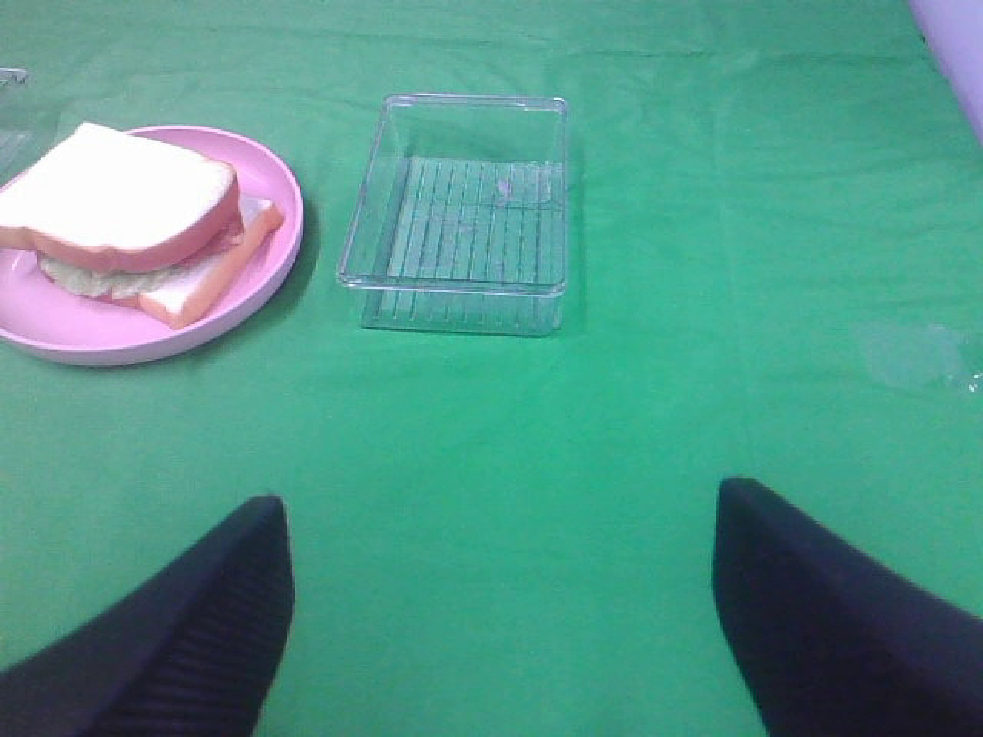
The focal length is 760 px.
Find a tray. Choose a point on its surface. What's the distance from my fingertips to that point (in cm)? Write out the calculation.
Where the fingertips would meet: pixel (493, 539), depth ≈ 12.0 cm
Tray: pixel (460, 212), depth ≈ 53.8 cm
Forward = object depth − fingertip depth = 53.8 − 12.0 = 41.8 cm
Right of the fingertips ≈ -2.3 cm
Down from the fingertips ≈ -12.1 cm
Straight-line distance = √(forward² + right² + down²) = √(41.8² + (-2.3)² + (-12.1)²) = 43.6 cm
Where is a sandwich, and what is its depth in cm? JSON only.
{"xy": [134, 212], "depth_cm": 46.2}
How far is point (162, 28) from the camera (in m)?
0.700
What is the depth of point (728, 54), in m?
0.675
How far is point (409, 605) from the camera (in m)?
0.358
